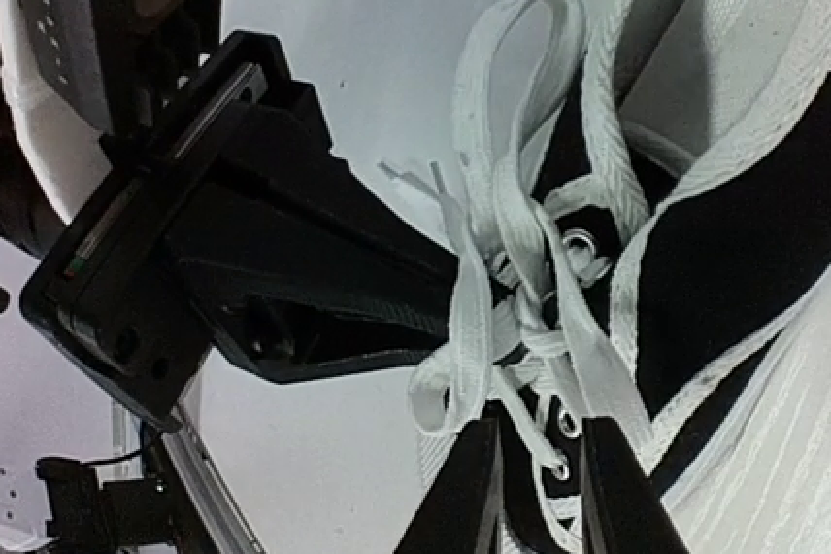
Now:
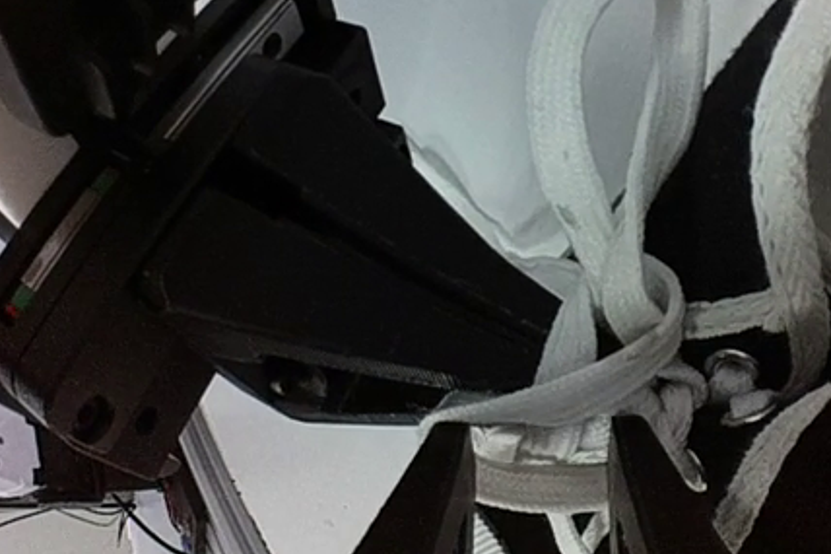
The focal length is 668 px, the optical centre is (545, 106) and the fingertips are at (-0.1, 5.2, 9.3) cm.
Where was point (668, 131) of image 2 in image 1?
[549, 86]
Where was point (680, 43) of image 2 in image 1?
[565, 34]
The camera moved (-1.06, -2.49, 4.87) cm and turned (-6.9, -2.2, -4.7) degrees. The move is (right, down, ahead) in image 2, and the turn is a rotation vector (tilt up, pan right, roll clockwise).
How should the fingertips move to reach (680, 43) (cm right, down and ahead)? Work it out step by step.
In image 1: (565, 34)
Lens distortion: small
Corrected for the turn = (565, 34) rotated by (6.9, 2.2, 4.7) degrees = (601, -46)
Parallax in y = -46 − 43 = -89 px
Pixels from centre = -46 − 106 = -152 px
Depth = (focal length × move down − pixels from centre × move ahead) ÷ parallax = (668 × (-2.49) − (-152) × 4.87) ÷ (-89) = (-1663.32 − (-740.24)) ÷ (-89) = -923.08 ÷ (-89) = 10.4 cm
Right of the camera = (x − centre x) × depth ÷ focal length = (680 − 545) × 10.4 ÷ 668 = 2.1 cm
Down from the camera = (y − centre y) × depth ÷ focal length = (43 − 106) × 10.4 ÷ 668 = -1.0 cm
From the fingertips = (right, down, depth) − fingertips = (2.1, -1.0, 10.4) − (-0.1, 5.2, 9.3) = (2.2, -6.2, 1.1) cm
Between the fingers? no
